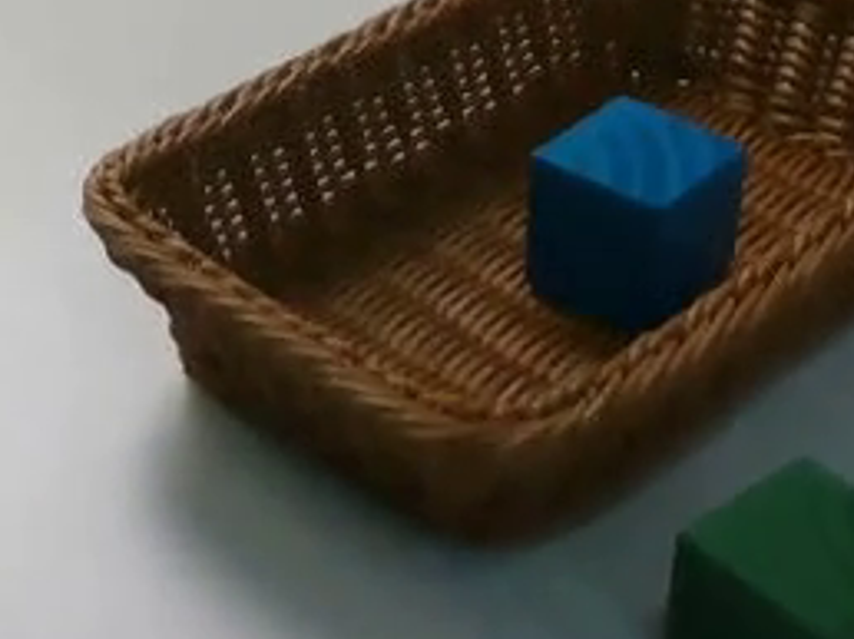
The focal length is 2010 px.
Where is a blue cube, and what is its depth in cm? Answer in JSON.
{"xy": [630, 206], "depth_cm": 61.6}
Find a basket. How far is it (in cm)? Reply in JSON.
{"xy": [292, 332], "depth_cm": 56.4}
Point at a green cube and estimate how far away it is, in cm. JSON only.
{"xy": [806, 600], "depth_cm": 50.2}
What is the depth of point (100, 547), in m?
0.597
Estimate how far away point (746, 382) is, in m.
0.634
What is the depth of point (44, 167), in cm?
75.8
